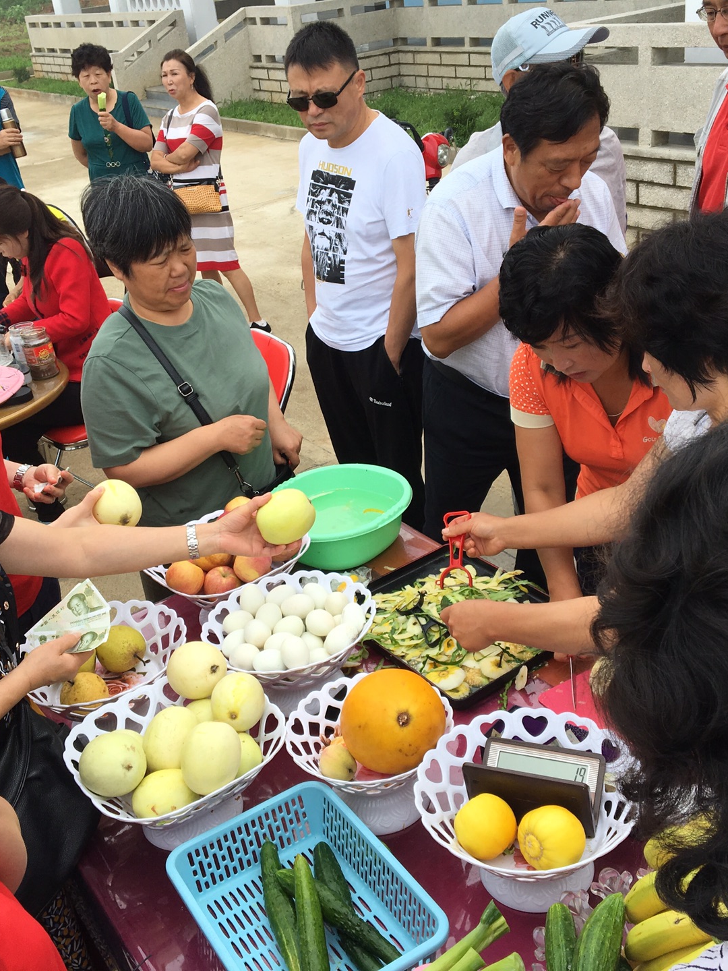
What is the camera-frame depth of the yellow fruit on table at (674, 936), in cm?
137.8
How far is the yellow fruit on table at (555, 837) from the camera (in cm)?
149.0
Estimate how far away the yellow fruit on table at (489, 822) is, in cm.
153.4
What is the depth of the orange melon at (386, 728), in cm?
171.4
